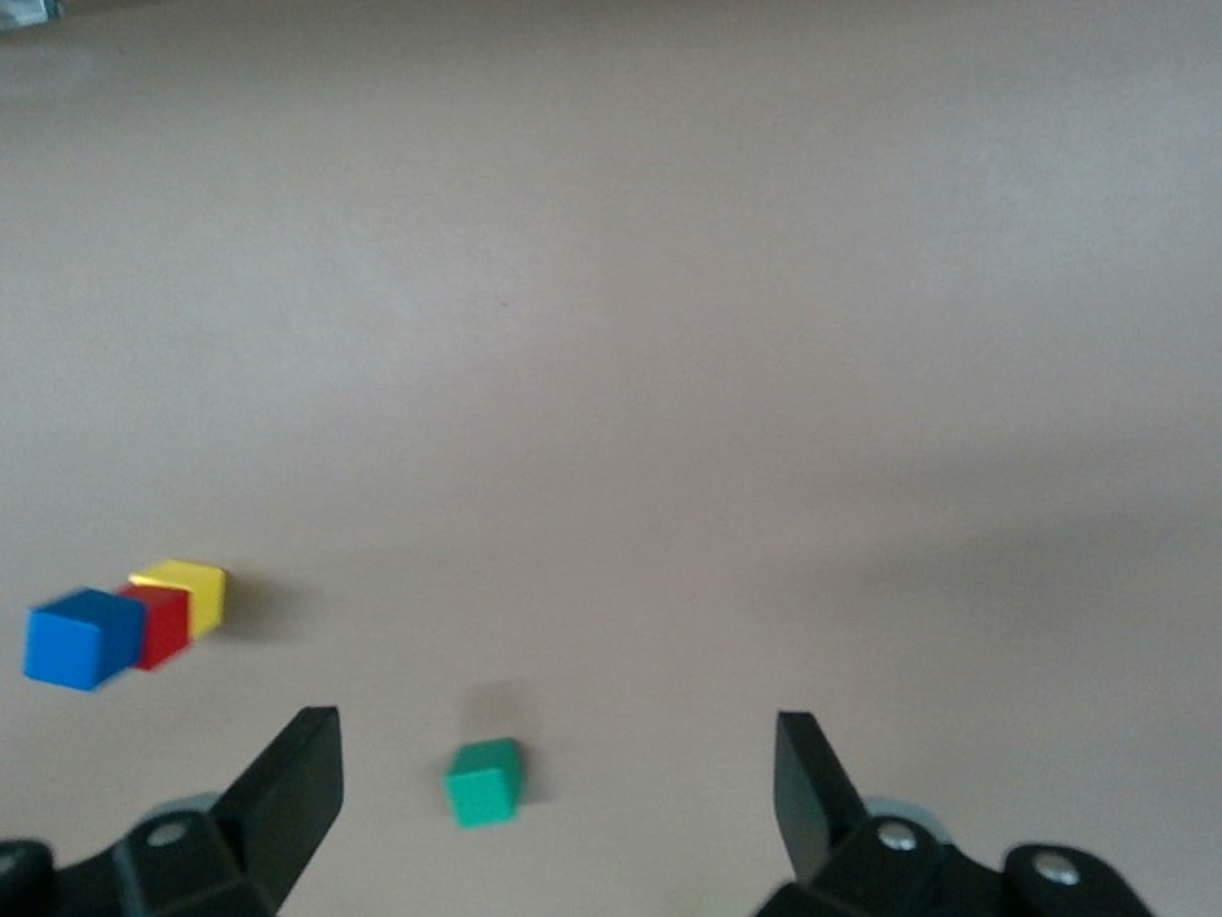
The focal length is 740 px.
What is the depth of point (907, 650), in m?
0.618
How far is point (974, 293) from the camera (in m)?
0.570
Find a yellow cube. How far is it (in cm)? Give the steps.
Pixel: (201, 581)
Edge pixels: (161, 562), (222, 617)
Size in the image = sqrt((222 - 161)^2 + (617 - 562)^2) = 82 px
Physical size: about 6.8 cm
Distance from the camera = focal length * physical size / size in the image = 740 * 6.8 / 82 = 61.4 cm
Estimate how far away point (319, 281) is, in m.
0.591
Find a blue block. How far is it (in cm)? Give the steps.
Pixel: (86, 635)
Edge pixels: (77, 687), (91, 589)
Size in the image = sqrt((91 - 77)^2 + (687 - 589)^2) = 99 px
Physical size: about 6.9 cm
Distance from the camera = focal length * physical size / size in the image = 740 * 6.9 / 99 = 51.6 cm
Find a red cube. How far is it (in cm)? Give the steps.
Pixel: (167, 606)
Edge pixels: (154, 587), (154, 669)
Size in the image = 669 - 587 = 82 px
Physical size: about 6.2 cm
Distance from the camera = focal length * physical size / size in the image = 740 * 6.2 / 82 = 56.0 cm
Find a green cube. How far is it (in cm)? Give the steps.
Pixel: (485, 772)
Edge pixels: (478, 744), (492, 821)
Size in the image = sqrt((492 - 478)^2 + (821 - 744)^2) = 78 px
Physical size: about 6.3 cm
Distance from the camera = focal length * physical size / size in the image = 740 * 6.3 / 78 = 59.8 cm
